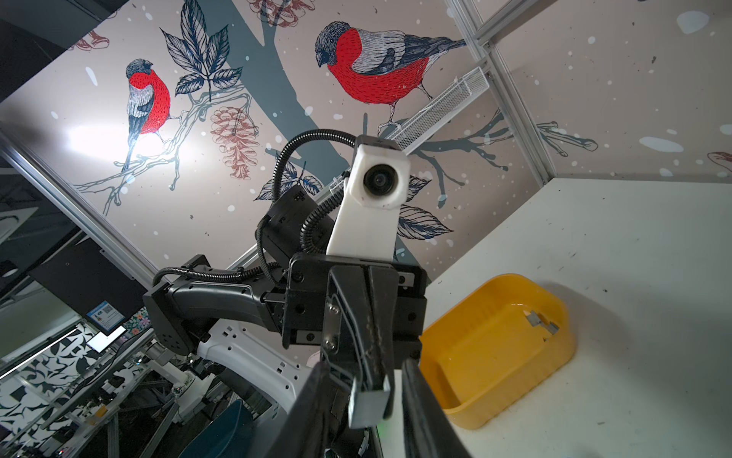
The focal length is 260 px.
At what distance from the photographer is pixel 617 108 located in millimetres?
527

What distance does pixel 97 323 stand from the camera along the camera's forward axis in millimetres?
696

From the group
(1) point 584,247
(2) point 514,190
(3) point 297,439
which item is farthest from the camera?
(2) point 514,190

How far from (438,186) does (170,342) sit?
0.683 metres

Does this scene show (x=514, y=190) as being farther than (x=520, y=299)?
Yes

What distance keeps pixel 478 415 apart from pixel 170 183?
0.785 m

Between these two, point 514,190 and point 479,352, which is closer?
point 479,352

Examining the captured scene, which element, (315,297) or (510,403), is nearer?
(315,297)

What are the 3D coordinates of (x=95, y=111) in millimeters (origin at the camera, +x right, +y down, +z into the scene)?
(-619, -244, 590)

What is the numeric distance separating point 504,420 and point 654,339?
0.704 feet

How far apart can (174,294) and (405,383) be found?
381mm

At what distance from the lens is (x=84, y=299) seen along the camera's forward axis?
683 millimetres

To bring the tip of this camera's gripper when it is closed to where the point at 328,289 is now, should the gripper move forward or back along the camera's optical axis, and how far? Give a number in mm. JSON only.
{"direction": "forward", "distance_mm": 69}

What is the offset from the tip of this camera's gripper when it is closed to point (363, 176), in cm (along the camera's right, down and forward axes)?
(0.0, -7.8, 6.1)

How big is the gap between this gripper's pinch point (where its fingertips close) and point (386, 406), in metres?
0.019

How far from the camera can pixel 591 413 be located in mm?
313

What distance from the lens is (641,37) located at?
1.428ft

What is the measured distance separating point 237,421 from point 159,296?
52.4 cm

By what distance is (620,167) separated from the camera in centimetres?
59.0

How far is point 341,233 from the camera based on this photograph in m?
0.182

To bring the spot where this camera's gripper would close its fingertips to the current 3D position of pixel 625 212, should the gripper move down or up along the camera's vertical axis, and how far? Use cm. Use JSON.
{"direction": "up", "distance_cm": 7.3}

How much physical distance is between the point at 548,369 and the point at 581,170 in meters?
0.557

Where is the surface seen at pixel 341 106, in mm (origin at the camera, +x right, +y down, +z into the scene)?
(-61, -290, 675)

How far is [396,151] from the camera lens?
15.7 centimetres

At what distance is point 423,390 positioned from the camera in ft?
0.250

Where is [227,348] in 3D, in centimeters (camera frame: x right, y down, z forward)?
(-21.5, 18.1, 40.3)

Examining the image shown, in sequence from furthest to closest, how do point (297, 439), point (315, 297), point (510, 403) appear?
point (510, 403), point (315, 297), point (297, 439)
